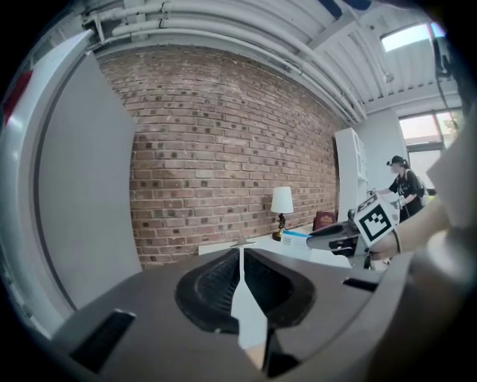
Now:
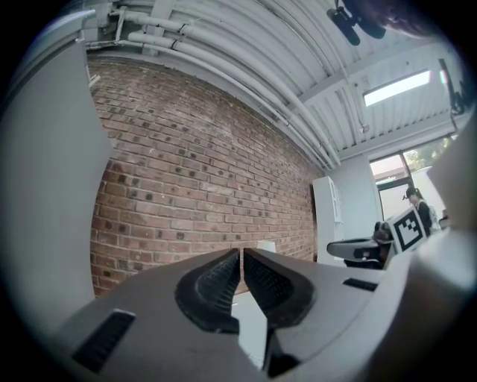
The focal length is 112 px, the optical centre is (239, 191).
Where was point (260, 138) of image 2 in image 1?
[271, 89]
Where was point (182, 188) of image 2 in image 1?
[200, 143]
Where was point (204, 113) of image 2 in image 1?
[209, 75]
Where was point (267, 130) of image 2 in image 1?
[278, 81]
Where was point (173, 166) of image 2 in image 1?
[189, 126]
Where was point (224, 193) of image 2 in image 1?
[239, 144]
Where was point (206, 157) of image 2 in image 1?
[218, 114]
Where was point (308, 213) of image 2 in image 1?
[331, 166]
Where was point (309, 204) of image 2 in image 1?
[332, 157]
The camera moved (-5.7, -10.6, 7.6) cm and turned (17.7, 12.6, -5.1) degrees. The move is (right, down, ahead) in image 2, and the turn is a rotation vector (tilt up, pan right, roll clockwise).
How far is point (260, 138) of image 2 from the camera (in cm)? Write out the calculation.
Same point in image 1: (271, 89)
Lens distortion: too large to triangulate
Depth by eye ≈ 110.1 cm
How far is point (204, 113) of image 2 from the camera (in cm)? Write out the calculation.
Same point in image 1: (209, 75)
Lens distortion: too large to triangulate
Depth by eye ≈ 76.6 cm
